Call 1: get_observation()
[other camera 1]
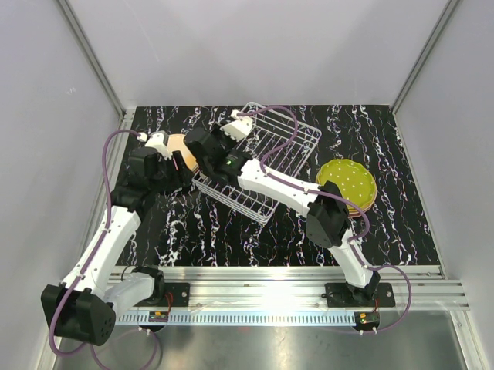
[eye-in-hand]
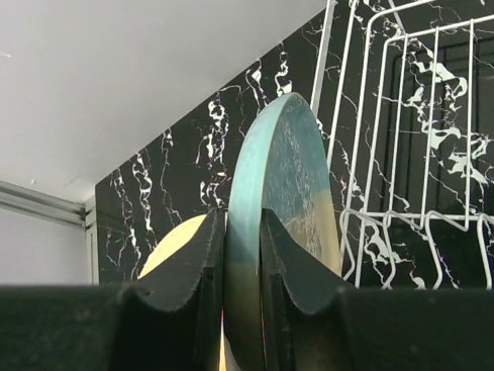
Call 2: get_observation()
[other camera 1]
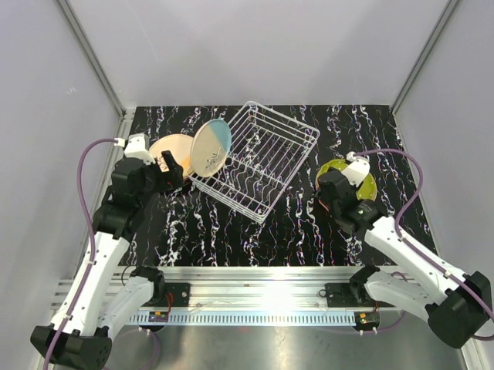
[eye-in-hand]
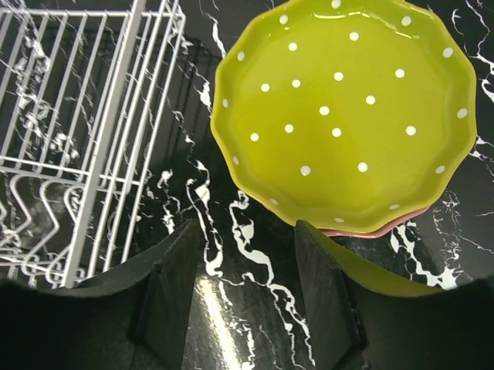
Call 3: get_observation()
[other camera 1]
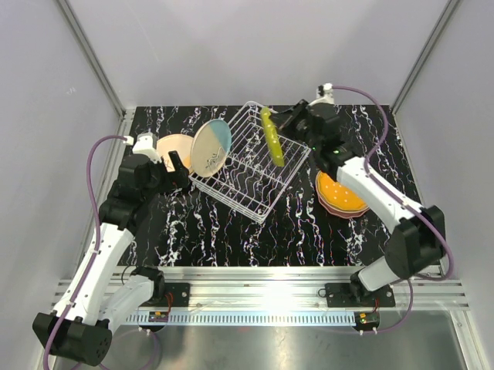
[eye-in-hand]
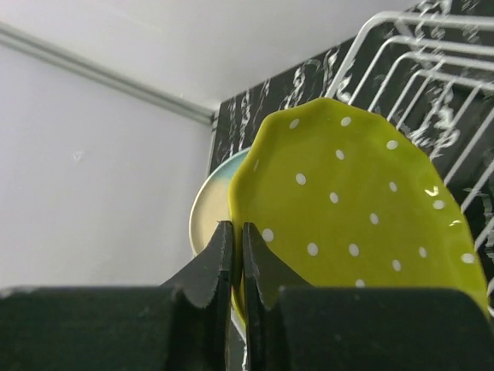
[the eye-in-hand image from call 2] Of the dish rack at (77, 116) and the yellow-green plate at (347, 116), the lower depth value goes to the yellow-green plate.
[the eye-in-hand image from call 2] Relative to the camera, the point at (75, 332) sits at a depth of 0.050 m.
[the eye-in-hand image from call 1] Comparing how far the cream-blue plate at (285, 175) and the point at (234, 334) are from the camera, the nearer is the point at (234, 334).
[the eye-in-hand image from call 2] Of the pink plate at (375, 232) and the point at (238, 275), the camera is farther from the point at (238, 275).
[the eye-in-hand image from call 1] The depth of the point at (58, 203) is 0.683 m.
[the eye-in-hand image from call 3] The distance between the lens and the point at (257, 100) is 0.721 m.
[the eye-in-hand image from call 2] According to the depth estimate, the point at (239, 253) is 0.303 m from the camera.
